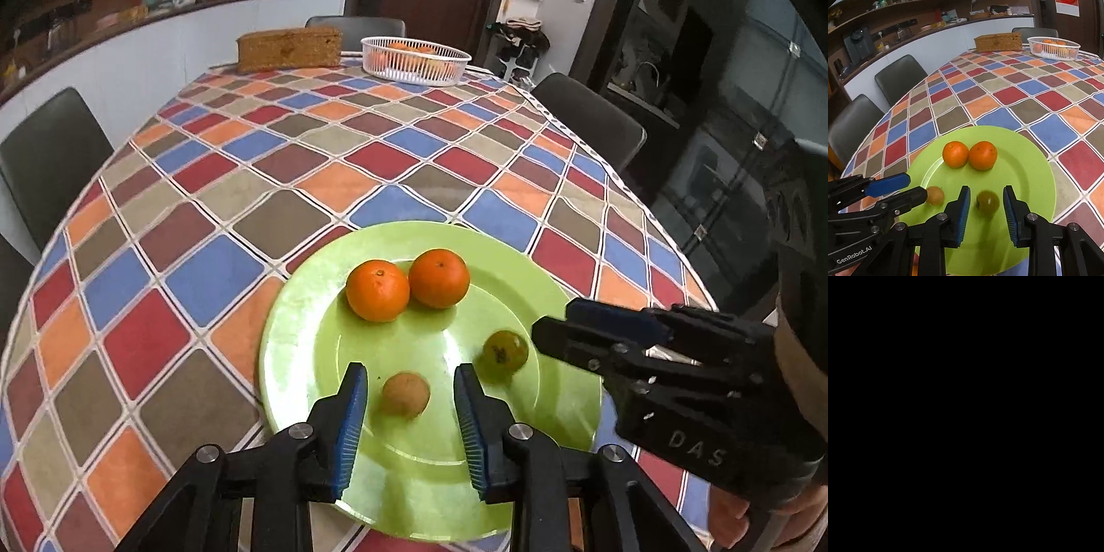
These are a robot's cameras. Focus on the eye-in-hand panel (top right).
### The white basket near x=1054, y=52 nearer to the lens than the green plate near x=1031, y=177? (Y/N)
N

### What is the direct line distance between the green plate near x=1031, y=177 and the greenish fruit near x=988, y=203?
66 mm

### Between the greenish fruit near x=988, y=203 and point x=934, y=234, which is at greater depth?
the greenish fruit near x=988, y=203

